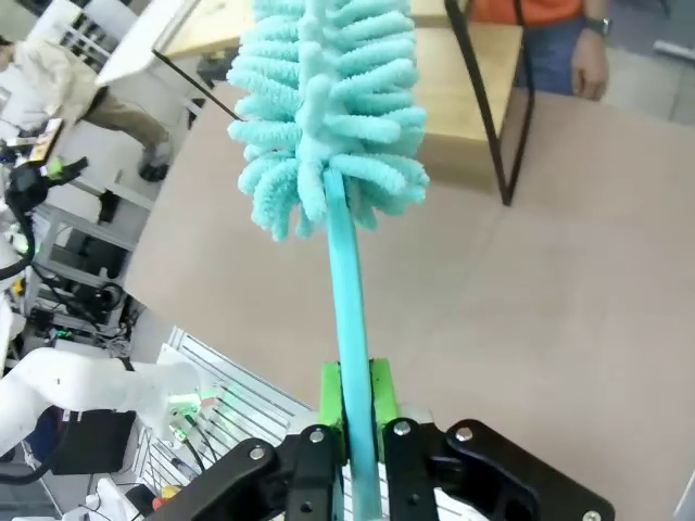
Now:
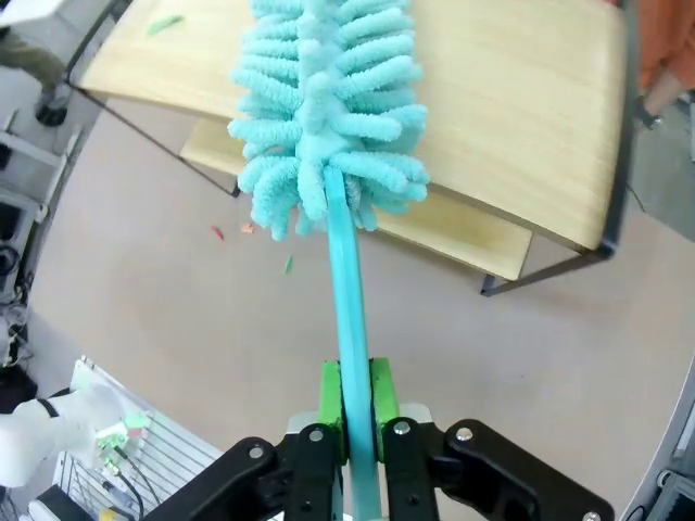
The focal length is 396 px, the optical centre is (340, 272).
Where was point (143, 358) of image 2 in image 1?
[218, 312]
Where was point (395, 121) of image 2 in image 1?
moved
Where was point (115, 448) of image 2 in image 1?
[186, 417]
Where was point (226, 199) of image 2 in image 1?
hidden
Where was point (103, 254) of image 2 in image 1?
[193, 234]
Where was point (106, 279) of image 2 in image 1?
[194, 253]
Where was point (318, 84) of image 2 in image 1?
moved
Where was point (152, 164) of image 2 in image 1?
[234, 161]
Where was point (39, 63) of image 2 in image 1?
[138, 124]
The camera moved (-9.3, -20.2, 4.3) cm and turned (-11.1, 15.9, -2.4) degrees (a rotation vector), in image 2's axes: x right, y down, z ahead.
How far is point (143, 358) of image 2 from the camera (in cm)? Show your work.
In image 1: (218, 312)
Lens distortion: too large to triangulate
Depth ≈ 55.4 cm
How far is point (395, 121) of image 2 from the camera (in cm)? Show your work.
In image 1: it moved, so can't triangulate
Depth ≈ 11.7 cm
